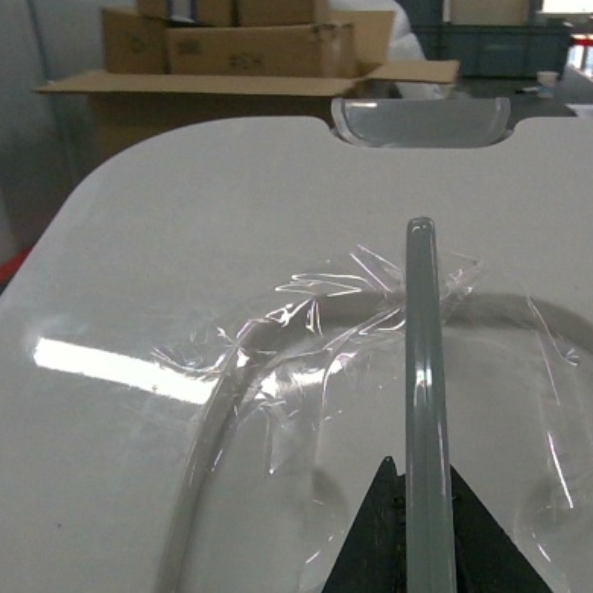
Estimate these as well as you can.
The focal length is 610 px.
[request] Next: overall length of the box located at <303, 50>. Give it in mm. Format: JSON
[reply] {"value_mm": 302}
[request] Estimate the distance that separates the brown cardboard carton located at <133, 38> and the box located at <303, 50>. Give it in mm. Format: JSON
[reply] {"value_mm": 292}
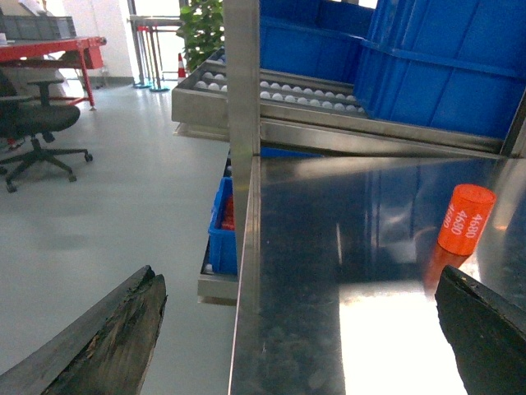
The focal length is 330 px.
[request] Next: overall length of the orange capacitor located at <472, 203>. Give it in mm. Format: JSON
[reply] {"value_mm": 94}
